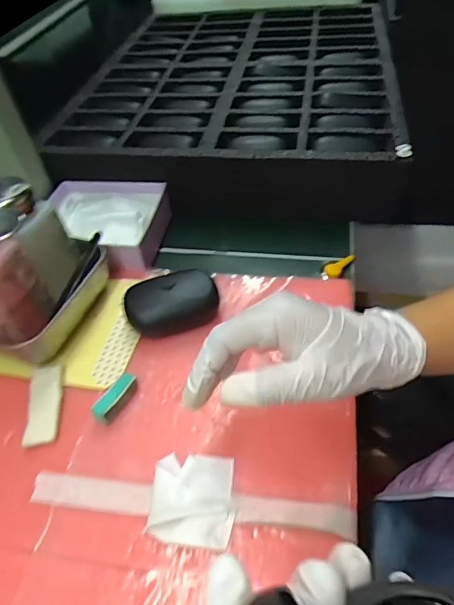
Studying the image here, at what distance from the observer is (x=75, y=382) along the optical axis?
1.205 feet

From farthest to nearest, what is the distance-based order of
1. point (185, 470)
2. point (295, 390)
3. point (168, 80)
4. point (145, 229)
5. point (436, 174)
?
point (436, 174) → point (168, 80) → point (145, 229) → point (185, 470) → point (295, 390)

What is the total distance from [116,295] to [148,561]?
9.28 inches

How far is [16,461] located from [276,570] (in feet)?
0.665

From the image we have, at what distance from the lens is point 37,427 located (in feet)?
1.097

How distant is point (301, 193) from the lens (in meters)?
0.508

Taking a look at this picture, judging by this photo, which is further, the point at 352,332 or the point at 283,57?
the point at 283,57

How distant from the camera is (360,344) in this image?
0.254 m

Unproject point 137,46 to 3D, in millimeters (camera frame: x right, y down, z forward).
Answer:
(-139, -400, 677)

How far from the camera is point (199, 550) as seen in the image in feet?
0.905

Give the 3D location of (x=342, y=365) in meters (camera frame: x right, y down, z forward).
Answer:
(0.066, 0.036, 0.248)

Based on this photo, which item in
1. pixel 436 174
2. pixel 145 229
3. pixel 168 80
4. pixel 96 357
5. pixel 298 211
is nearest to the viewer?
pixel 96 357

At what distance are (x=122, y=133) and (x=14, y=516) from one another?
1.340ft

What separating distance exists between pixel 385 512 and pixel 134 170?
43.4 centimetres

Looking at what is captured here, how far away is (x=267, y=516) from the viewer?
0.944 ft

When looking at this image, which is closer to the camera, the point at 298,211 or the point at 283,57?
the point at 298,211

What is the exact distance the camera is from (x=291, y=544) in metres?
0.276

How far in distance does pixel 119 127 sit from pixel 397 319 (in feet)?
1.339

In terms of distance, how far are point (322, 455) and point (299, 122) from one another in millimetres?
365

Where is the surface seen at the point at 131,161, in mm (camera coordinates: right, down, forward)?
(-104, -154, 475)

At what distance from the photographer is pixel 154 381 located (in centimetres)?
36.2

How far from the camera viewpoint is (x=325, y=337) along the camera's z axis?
0.250m

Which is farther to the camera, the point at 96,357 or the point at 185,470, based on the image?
the point at 96,357
